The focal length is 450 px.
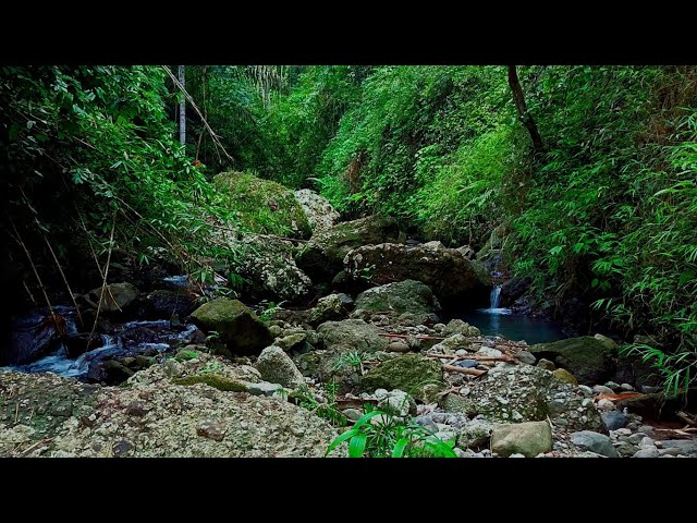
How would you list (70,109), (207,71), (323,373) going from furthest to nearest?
(207,71) > (323,373) > (70,109)

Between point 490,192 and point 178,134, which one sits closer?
point 490,192

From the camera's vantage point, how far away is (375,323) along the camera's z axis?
4254 millimetres

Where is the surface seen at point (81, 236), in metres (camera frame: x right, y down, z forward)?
(-1.83, -0.17, 3.05)

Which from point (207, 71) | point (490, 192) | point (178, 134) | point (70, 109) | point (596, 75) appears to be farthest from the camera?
point (178, 134)

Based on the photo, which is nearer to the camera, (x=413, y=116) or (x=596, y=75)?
(x=596, y=75)

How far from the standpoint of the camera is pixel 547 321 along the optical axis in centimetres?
421

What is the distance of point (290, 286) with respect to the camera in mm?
5270

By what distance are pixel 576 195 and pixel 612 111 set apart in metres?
0.66

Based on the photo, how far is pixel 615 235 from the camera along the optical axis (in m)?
2.92

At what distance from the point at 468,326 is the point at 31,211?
3244 millimetres

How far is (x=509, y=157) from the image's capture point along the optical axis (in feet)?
14.3

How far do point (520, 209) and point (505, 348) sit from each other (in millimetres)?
1501

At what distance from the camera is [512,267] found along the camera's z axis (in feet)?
16.0

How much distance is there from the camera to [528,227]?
142 inches

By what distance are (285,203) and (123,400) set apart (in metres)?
5.15

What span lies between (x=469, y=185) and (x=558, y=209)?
5.24ft

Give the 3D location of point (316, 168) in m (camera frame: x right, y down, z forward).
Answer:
(-0.72, -2.09, 10.05)

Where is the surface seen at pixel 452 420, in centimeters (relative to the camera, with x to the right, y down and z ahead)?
(47, 71, 200)

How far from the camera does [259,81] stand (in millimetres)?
7195

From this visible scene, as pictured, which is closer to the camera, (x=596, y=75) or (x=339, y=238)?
(x=596, y=75)

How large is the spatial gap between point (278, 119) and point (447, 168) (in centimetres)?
429

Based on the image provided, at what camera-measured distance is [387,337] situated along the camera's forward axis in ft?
11.8
